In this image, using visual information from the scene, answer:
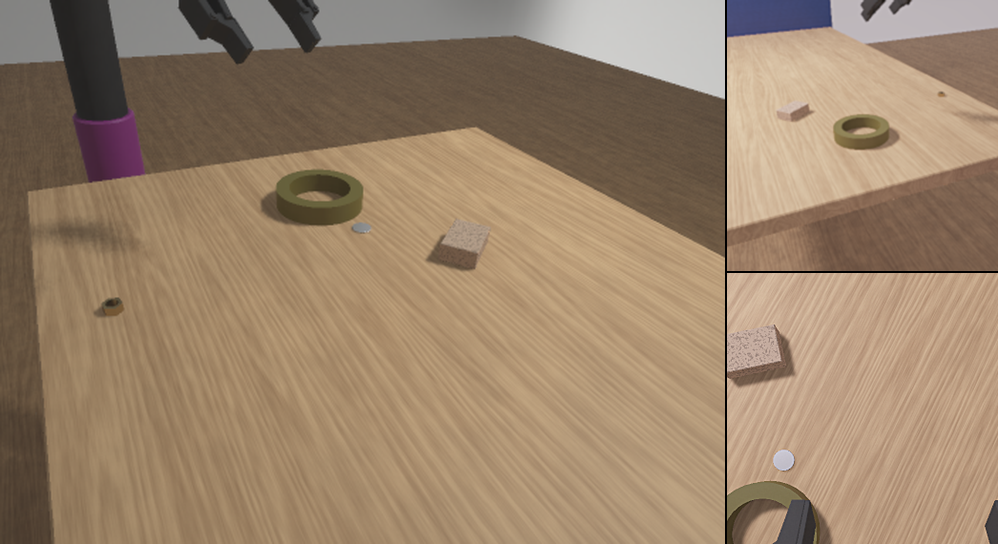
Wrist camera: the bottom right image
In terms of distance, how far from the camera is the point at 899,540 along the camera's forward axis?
333 millimetres

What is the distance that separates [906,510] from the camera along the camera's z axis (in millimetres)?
338

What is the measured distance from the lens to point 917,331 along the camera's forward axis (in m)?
0.371

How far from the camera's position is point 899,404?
1.172 ft

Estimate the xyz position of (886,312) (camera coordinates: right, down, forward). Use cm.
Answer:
(2.9, -10.9, 37.5)

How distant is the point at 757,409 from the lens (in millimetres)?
358

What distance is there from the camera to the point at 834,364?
14.39 inches

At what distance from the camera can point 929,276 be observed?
382 millimetres

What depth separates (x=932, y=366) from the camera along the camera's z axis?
1.196 ft

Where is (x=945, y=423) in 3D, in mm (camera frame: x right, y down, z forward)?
(92, 17, 353)

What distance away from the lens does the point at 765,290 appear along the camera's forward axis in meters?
0.381
